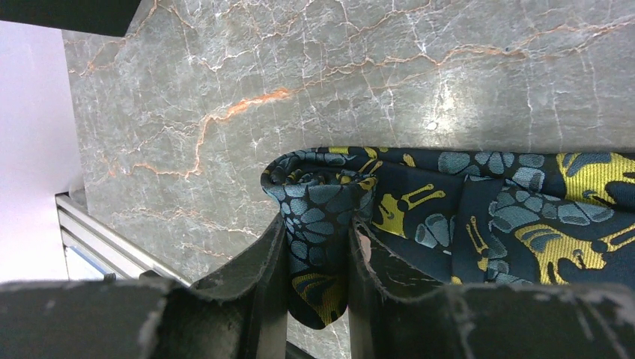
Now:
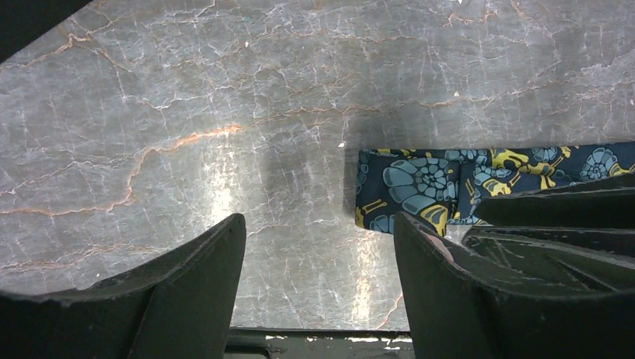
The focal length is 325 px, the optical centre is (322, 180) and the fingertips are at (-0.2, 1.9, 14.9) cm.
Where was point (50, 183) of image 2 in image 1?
[154, 145]
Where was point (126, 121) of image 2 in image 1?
[192, 85]
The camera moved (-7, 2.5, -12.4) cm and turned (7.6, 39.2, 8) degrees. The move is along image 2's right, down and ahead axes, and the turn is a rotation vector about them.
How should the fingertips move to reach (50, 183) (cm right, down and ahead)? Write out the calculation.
Match in image 1: (154, 145)
Lens distortion: small
With the camera's turn undone = (154, 145) rotated by (-7.6, -39.2, -8) degrees = (-431, 257)
Disparity in x = -431 - 50 = -481 px
Pixels from centre = -431 - 322 = -753 px
Depth = (focal length * move right - pixels from centre * move ahead) / disparity = (325 * (-7) - (-753) * (-12.4)) / (-481) = (-2275 - 9337.2) / (-481) = -11612.2 / (-481) = 24.1 cm
Right of the camera: about -20.5 cm
Down from the camera: about 0.2 cm
Offset = (right, down, depth) - fingertips = (-20.5, 0.2, 24.1) - (-0.2, 1.9, 14.9) = (-20.3, -1.7, 9.2) cm
Would closing now pinch that exact spot? no
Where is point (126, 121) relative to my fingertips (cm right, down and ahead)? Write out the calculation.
Match in image 1: (192, 85)
Lens distortion: small
With the camera's turn undone = (192, 85) rotated by (-7.6, -39.2, -8) degrees = (-271, 128)
Disparity in x = -271 - 126 = -397 px
Pixels from centre = -271 - 322 = -593 px
Depth = (focal length * move right - pixels from centre * move ahead) / disparity = (325 * (-7) - (-593) * (-12.4)) / (-397) = (-2275 - 7353.2) / (-397) = -9628.2 / (-397) = 24.3 cm
Right of the camera: about -14.9 cm
Down from the camera: about -4.5 cm
Offset = (right, down, depth) - fingertips = (-14.9, -4.5, 24.3) - (-0.2, 1.9, 14.9) = (-14.7, -6.4, 9.4) cm
Would closing now pinch that exact spot? no
